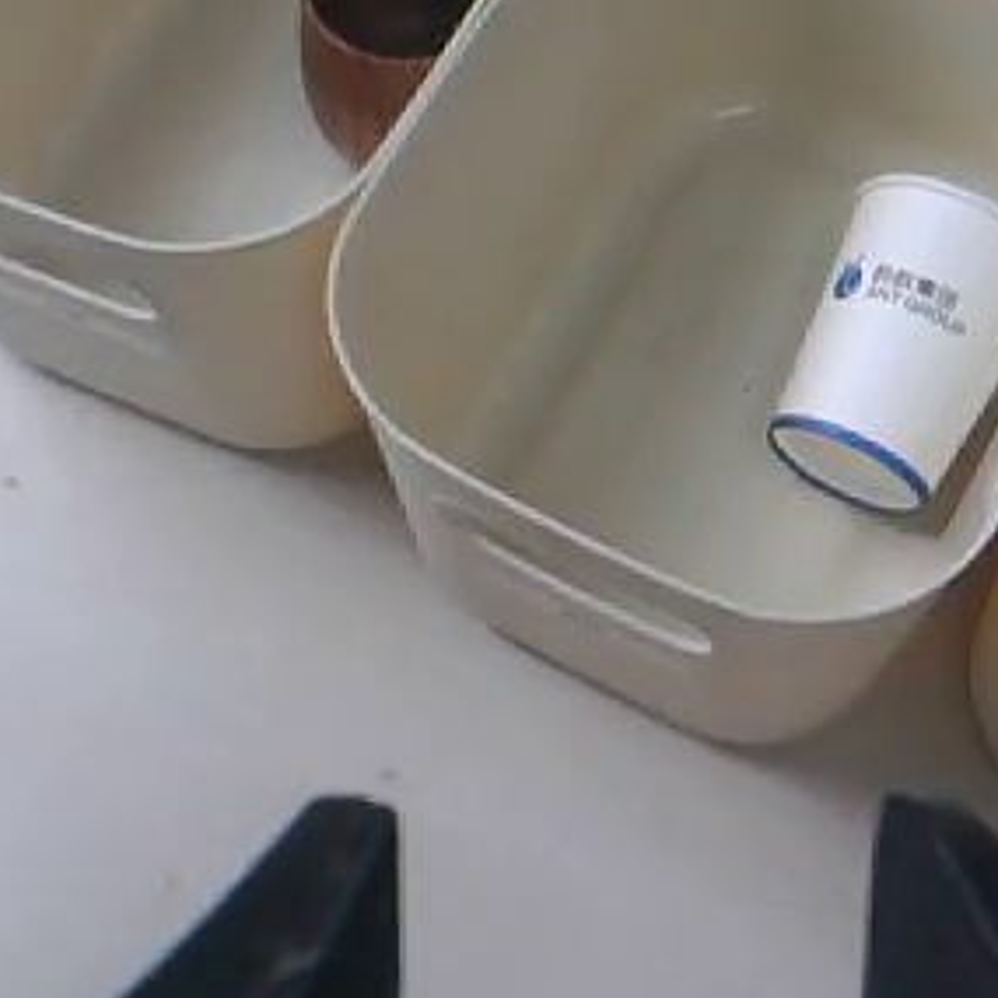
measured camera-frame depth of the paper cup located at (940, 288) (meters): 0.508
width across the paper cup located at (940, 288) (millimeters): 59
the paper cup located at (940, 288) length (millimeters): 100
